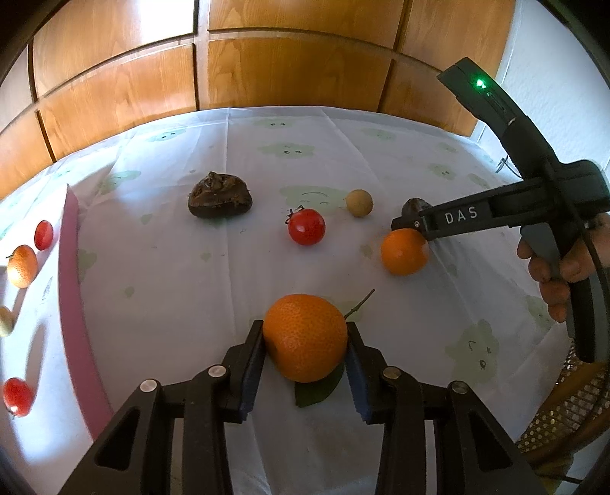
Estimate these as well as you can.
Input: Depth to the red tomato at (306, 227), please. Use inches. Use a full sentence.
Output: The red tomato at (306, 227) is at a depth of 6.1 in.
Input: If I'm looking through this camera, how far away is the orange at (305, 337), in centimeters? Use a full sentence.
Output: The estimated depth of the orange at (305, 337) from the camera is 9.3 cm.
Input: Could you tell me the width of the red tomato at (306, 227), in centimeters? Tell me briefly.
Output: Width-wise, the red tomato at (306, 227) comes in at 2.6 cm.
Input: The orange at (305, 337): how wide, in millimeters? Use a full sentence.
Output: The physical width of the orange at (305, 337) comes out to 37 mm.
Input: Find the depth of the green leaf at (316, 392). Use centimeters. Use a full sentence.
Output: Relative to the camera, the green leaf at (316, 392) sits at a depth of 10.9 cm.
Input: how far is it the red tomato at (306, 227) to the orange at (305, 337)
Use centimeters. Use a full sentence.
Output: The vector from the red tomato at (306, 227) to the orange at (305, 337) has a length of 8.3 cm.
